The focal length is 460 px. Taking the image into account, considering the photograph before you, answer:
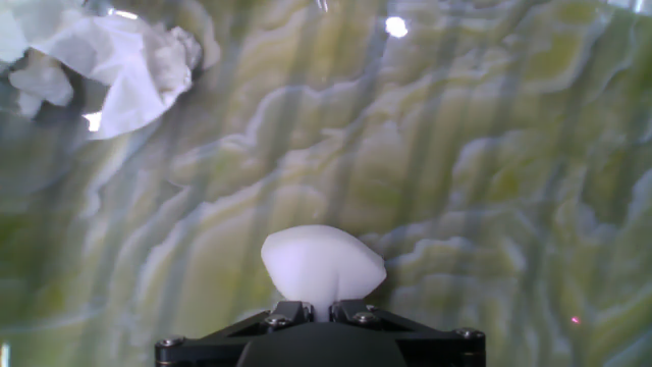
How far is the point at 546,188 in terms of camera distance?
0.270 metres

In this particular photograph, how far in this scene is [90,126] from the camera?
0.266 metres

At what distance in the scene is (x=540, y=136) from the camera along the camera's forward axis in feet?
0.884

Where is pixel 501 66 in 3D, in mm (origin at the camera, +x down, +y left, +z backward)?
(-65, -100, -268)

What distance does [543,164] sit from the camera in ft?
0.885

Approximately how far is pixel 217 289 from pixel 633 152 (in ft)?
0.839

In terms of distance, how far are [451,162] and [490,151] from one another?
0.077 feet

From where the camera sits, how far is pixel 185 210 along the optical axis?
0.879ft

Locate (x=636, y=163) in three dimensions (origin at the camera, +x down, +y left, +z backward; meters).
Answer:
(-0.009, -0.180, -0.270)

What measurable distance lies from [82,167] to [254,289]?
0.121m

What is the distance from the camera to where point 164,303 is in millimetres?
269

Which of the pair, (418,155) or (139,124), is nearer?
(139,124)

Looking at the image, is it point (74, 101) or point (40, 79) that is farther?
point (74, 101)

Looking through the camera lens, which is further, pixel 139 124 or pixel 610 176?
pixel 610 176

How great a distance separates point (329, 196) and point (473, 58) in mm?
115

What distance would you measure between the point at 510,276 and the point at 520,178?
2.27 inches

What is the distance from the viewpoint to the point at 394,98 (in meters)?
0.268

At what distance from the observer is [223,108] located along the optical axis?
267 mm

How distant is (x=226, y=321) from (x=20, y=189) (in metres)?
0.141

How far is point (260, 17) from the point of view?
10.46 inches

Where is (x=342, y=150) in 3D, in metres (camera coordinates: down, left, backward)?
(-0.017, -0.008, -0.268)
